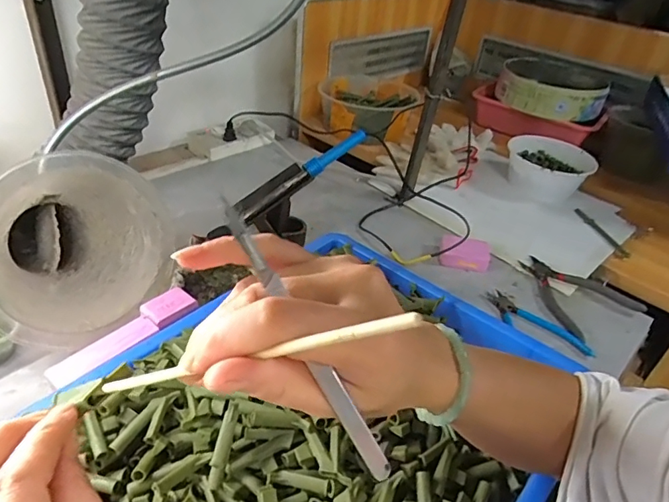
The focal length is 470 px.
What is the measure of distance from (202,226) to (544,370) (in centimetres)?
65.7

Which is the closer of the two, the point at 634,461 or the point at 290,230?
the point at 634,461

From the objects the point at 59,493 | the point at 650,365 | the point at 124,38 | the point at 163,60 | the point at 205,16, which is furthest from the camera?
the point at 163,60

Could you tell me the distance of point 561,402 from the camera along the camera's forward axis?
0.342 metres

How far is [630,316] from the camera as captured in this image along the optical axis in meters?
0.695

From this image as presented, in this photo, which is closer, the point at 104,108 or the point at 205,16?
the point at 104,108

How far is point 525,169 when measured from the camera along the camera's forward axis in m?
0.908

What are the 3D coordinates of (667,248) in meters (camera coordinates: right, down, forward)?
(0.591, -0.004, 0.841)

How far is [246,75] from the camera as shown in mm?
1161

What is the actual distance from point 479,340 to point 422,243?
288mm

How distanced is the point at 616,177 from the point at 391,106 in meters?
0.523

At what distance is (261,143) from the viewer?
1088mm

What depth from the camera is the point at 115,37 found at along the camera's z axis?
0.620 metres

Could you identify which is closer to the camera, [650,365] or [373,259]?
[373,259]

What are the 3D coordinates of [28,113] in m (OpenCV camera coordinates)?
(-0.521, -0.234, 0.807)

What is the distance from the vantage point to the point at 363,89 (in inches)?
52.35

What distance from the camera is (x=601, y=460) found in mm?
321

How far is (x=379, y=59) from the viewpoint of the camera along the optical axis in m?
1.424

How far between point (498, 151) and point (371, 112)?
31.6 centimetres

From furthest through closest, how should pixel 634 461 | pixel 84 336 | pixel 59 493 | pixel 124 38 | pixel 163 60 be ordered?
pixel 163 60 → pixel 124 38 → pixel 84 336 → pixel 634 461 → pixel 59 493

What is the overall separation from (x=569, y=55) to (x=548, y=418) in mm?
1200

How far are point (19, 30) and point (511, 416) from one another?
0.873m

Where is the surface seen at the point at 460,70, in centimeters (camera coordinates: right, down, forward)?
(39.5, -56.8, 148.9)
